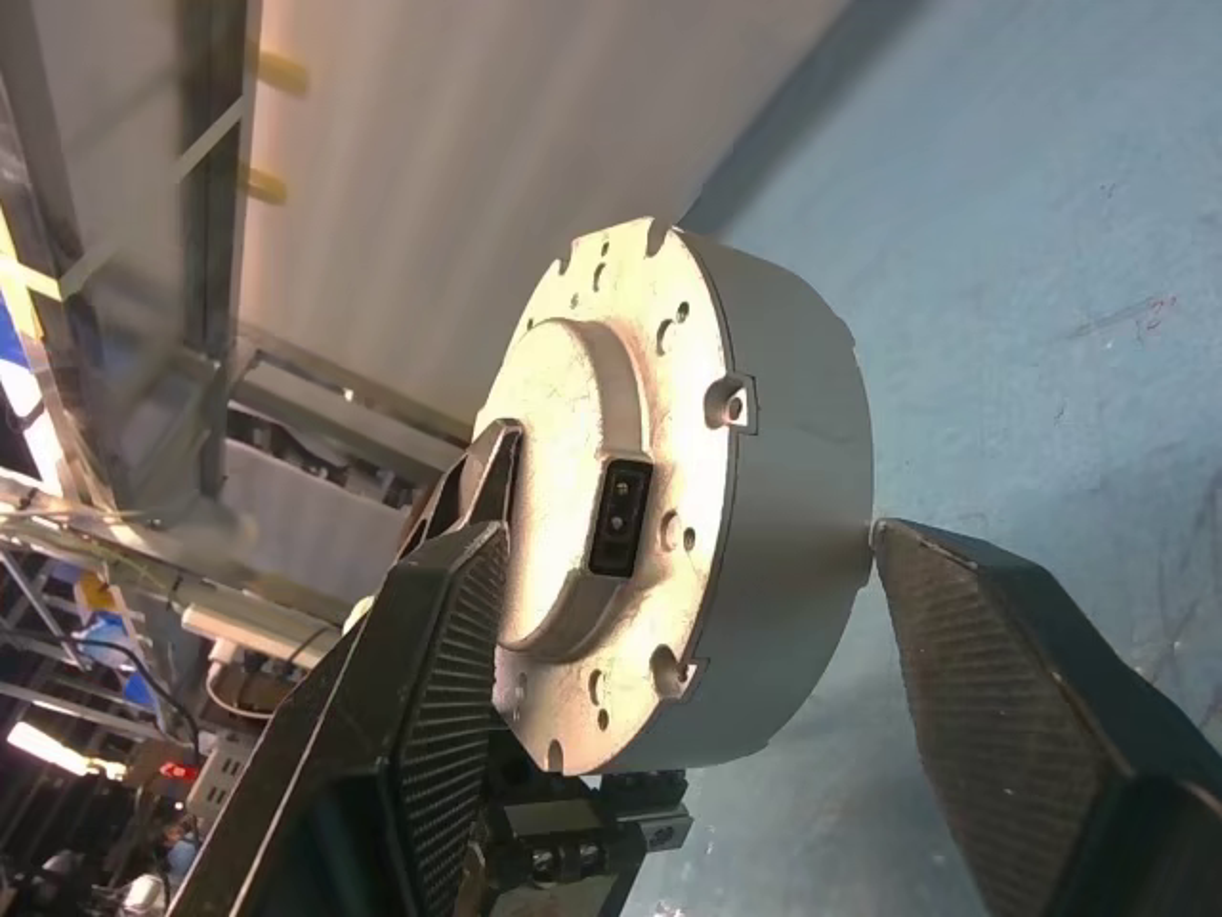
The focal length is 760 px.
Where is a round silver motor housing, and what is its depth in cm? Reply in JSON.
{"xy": [680, 381], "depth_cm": 10.4}
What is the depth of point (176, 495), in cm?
96.7
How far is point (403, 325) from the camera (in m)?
0.947
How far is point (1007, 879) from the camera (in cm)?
7.0
